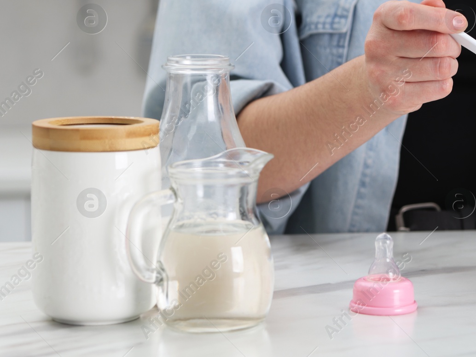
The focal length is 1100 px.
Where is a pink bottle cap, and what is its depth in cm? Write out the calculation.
Position in the image: (383, 285)
Edge pixels: (382, 315), (385, 232)
Span in the image = √((385 - 382)² + (315 - 232)²) = 83 px
True span ≈ 6.9 cm
Distance from the camera = focal length × true span / span in the image = 1100 × 6.9 / 83 = 91.4 cm
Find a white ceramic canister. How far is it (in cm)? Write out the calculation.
Position in the image: (91, 216)
Edge pixels: (85, 324), (97, 116)
Span in the image = √((97 - 85)² + (324 - 116)²) = 208 px
True span ≈ 16.2 cm
Distance from the camera = focal length × true span / span in the image = 1100 × 16.2 / 208 = 85.7 cm
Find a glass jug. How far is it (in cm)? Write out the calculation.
Position in the image: (208, 245)
Edge pixels: (206, 330), (211, 156)
Span in the image = √((211 - 206)² + (330 - 156)²) = 174 px
True span ≈ 13.4 cm
Distance from the camera = focal length × true span / span in the image = 1100 × 13.4 / 174 = 84.7 cm
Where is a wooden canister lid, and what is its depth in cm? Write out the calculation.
Position in the image: (95, 134)
Edge pixels: (33, 134), (157, 134)
Span in the image = 157 - 33 = 124 px
True span ≈ 9.6 cm
Distance from the camera = focal length × true span / span in the image = 1100 × 9.6 / 124 = 85.2 cm
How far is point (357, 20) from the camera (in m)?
1.333
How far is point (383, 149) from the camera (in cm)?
134.2
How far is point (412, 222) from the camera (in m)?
1.313
